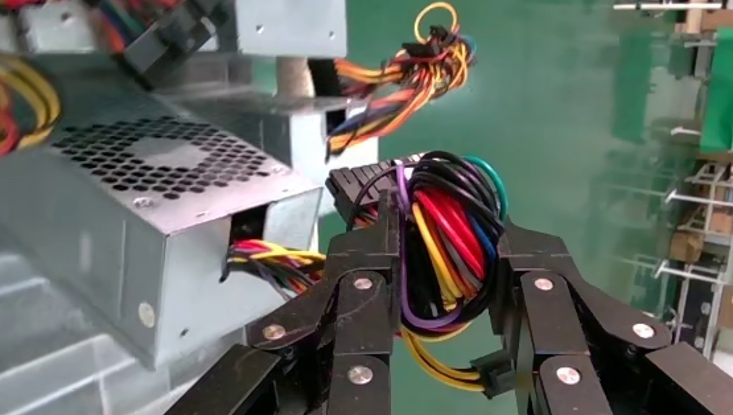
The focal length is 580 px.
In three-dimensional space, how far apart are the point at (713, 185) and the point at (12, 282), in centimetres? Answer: 866.0 cm
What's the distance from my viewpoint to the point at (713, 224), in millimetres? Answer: 7527 mm
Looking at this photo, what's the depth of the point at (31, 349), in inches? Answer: 15.4 in
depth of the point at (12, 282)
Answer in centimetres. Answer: 37.5 cm
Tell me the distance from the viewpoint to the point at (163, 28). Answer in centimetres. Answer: 25.9 cm
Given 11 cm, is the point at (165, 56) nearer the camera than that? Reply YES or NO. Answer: NO
